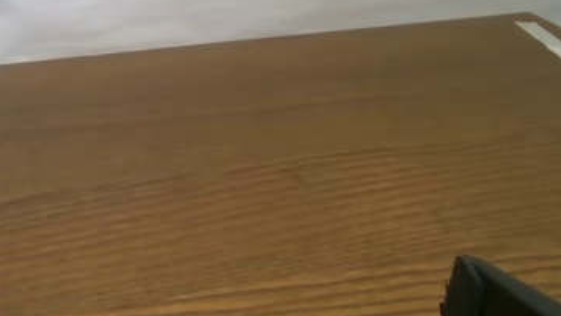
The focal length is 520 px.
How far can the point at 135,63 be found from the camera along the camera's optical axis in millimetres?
574

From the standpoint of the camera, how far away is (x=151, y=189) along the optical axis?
15.40 inches

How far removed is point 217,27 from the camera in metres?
0.62

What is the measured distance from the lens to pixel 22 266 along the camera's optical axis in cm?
31.9

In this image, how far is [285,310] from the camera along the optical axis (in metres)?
0.31

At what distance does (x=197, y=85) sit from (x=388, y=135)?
7.83 inches

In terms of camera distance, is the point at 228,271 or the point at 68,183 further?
the point at 68,183

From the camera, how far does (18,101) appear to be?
49.1cm

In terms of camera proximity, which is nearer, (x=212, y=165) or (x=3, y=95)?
(x=212, y=165)

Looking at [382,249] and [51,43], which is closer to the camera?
[382,249]

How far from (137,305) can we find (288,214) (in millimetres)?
127

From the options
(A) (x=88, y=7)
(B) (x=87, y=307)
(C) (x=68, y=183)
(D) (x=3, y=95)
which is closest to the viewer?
(B) (x=87, y=307)

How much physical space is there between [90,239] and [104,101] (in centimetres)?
19.9

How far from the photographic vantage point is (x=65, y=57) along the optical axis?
0.58m

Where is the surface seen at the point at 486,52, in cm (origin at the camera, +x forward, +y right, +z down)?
(63.1, 23.3, -12.2)

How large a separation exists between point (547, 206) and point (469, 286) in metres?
0.34

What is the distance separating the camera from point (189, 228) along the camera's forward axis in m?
0.36

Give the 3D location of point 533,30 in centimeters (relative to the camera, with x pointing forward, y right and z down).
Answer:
(69.1, 31.1, -16.0)

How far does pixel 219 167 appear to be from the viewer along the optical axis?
0.42m

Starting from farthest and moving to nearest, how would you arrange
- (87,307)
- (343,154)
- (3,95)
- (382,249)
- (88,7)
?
(88,7) > (3,95) > (343,154) > (382,249) > (87,307)

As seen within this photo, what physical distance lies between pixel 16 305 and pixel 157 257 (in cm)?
9.1

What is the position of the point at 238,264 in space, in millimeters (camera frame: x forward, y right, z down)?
(336, -28, 69)

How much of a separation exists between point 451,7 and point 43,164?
54.9 centimetres
